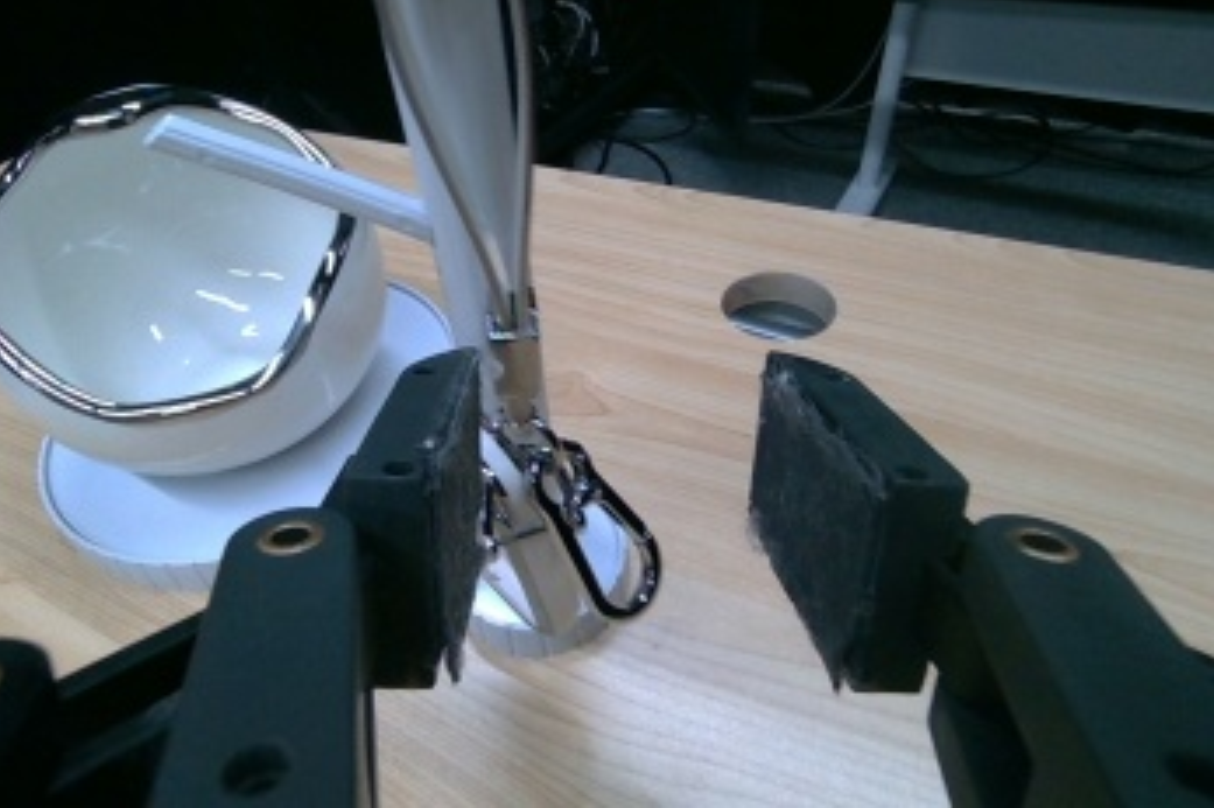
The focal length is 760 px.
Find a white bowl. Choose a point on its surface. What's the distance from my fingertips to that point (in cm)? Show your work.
Where the fingertips would meet: pixel (618, 432), depth: about 11.2 cm
White bowl: pixel (169, 292), depth: about 29.8 cm
Forward = object depth - fingertip depth = 29.8 - 11.2 = 18.6 cm
Right of the fingertips: about -16.2 cm
Down from the fingertips: about -4.4 cm
Distance = sqrt(forward^2 + right^2 + down^2) = sqrt(18.6^2 + (-16.2)^2 + (-4.4)^2) = 25.1 cm
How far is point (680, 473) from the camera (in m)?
0.276
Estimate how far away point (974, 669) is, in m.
0.069
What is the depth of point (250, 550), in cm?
6.8
